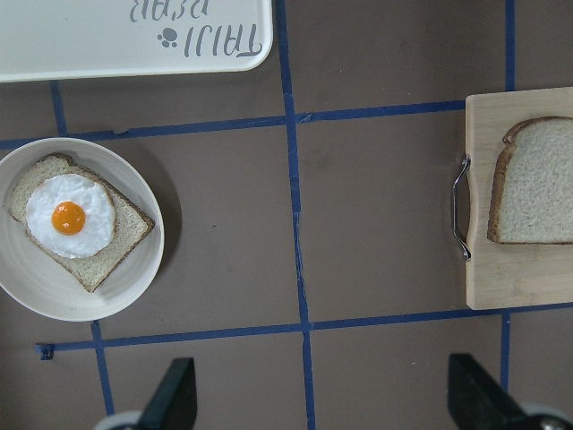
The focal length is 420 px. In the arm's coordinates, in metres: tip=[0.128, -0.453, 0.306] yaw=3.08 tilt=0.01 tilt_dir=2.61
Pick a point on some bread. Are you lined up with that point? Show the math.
Bread: at (134, 224)
Where the gripper would land: (296, 233)
Error right in the picture ≈ -0.173 m
Error up in the picture ≈ 0.017 m
Picture right, in the arm's axes = (cos(yaw), sin(yaw)) = (cos(3.08), sin(3.08)) = (-0.998, 0.062)
Picture up, in the arm's axes = (-sin(yaw), cos(yaw)) = (-0.062, -0.998)
Move = error right · picture right + error up · picture up = -0.173 · (-0.998, 0.062) + 0.017 · (-0.062, -0.998) = (0.172, -0.028) m
Target = tip + move = (0.128, -0.453) + (0.172, -0.028) = (0.300, -0.481) m
Length of the move = √(0.172² + (-0.028)²) = 0.174 m
Lined up (within 0.02 m)? 0.174 ≥ 0.02, so no
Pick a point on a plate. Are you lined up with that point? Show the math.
Plate: at (32, 278)
Where the gripper would land: (296, 233)
Error right in the picture ≈ -0.297 m
Error up in the picture ≈ -0.043 m
Picture right, in the arm's axes = (cos(yaw), sin(yaw)) = (cos(3.08), sin(3.08)) = (-0.998, 0.062)
Picture up, in the arm's axes = (-sin(yaw), cos(yaw)) = (-0.062, -0.998)
Move = error right · picture right + error up · picture up = -0.297 · (-0.998, 0.062) + (-0.043) · (-0.062, -0.998) = (0.299, 0.024) m
Target = tip + move = (0.128, -0.453) + (0.299, 0.024) = (0.427, -0.429) m
Length of the move = √(0.299² + 0.024²) = 0.300 m
Lined up (within 0.02 m)? 0.300 ≥ 0.02, so no
